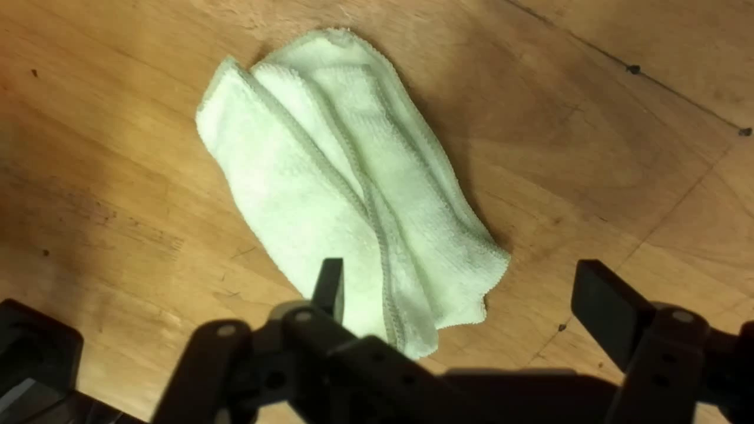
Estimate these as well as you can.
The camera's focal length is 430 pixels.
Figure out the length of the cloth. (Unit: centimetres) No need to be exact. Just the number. 18
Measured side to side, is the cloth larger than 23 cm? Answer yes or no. no
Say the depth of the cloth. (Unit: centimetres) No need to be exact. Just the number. 23
